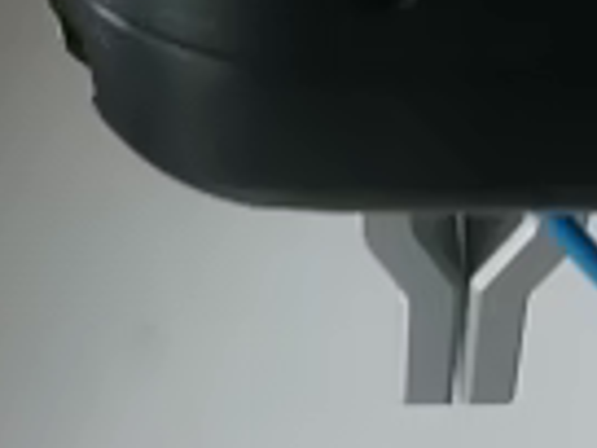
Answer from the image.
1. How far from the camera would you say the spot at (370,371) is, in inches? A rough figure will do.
47
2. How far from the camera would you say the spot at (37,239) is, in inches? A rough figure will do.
61
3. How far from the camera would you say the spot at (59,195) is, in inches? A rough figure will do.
62
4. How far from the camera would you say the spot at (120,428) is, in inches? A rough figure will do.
53
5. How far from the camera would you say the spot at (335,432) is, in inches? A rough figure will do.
47
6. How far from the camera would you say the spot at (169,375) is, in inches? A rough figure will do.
53
